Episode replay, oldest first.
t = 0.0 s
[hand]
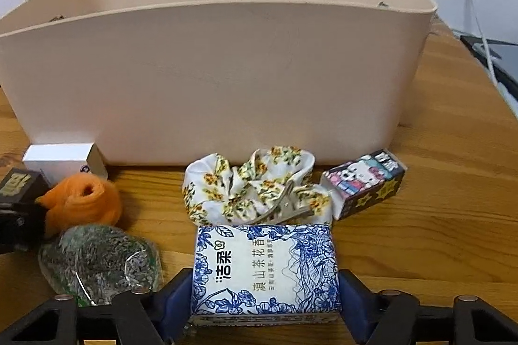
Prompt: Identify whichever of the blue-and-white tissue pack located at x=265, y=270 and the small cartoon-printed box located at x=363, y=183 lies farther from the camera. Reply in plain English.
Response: It would be the small cartoon-printed box.

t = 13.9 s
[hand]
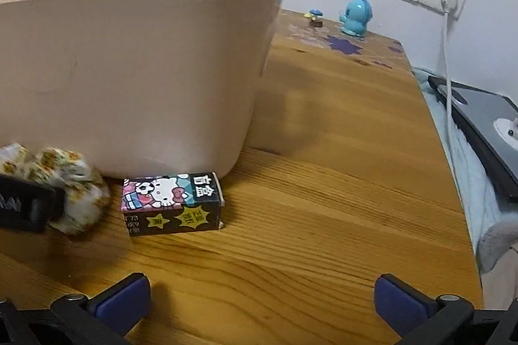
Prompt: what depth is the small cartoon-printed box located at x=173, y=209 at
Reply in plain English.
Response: The small cartoon-printed box located at x=173, y=209 sits about 0.172 m away.

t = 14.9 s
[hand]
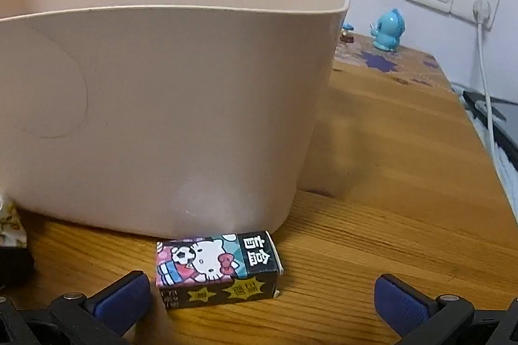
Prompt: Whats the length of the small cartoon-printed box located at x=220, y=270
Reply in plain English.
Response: I'd say 0.052 m.

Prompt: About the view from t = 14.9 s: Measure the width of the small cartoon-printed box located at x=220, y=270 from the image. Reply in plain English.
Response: 0.030 m or so.

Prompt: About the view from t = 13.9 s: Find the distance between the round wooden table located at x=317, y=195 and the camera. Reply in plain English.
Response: 0.230 m or so.

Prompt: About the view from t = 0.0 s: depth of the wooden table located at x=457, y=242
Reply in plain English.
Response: Maybe 0.198 m.

